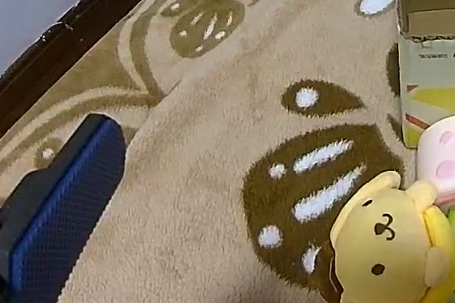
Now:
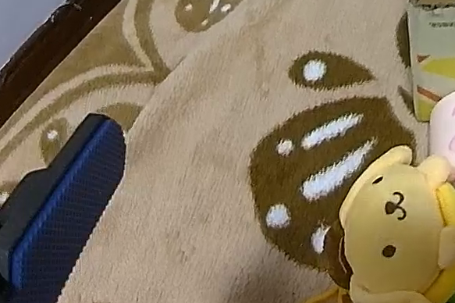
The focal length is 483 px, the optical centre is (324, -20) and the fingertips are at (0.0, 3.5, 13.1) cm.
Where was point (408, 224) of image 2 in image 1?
[396, 244]
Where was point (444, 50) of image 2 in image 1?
[432, 80]
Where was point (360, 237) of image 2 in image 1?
[350, 256]
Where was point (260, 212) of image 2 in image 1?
[252, 233]
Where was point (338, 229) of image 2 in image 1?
[328, 250]
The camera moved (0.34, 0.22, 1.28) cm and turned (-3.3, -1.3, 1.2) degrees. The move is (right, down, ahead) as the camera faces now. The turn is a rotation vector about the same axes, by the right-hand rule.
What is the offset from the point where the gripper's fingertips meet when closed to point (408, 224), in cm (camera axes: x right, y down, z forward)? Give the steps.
Match in image 1: (396, 244)
Lens distortion: too large to triangulate
Estimated depth ≈ 20.6 cm
Right of the camera ≈ 4.0 cm
Down from the camera ≈ 11.6 cm
From the fingertips = (right, down, depth) - fingertips = (4.0, 11.6, 20.6) - (0.0, 3.5, 13.1) = (4.0, 8.1, 7.5) cm
If I closed now, would that point be between the fingertips? no
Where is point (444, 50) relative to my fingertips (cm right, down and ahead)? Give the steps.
Match in image 1: (432, 80)
Lens distortion: small
Corrected for the turn = (432, 80) rotated by (3.3, 1.3, -1.2) degrees = (444, 49)
Parallax in y = 49 - 50 = -1 px, too small to triangulate
Estimated depth ≈ 25.4 cm
Right of the camera ≈ 6.5 cm
Down from the camera ≈ 3.8 cm
From the fingertips = (right, down, depth) - fingertips = (6.5, 3.8, 25.4) - (0.0, 3.5, 13.1) = (6.5, 0.3, 12.3) cm
If I closed now, would that point be between the fingertips? no
